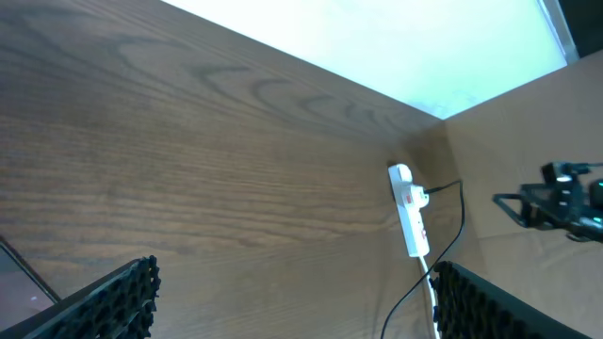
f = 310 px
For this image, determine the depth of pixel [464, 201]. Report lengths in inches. 39.2 in
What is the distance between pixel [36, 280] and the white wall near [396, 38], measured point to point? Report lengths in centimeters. 64.7 cm
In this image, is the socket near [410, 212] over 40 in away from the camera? Nope
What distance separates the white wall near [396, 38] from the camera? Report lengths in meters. 0.608 m
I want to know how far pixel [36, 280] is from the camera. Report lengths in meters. 0.256 m
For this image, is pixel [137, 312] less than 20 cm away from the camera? Yep
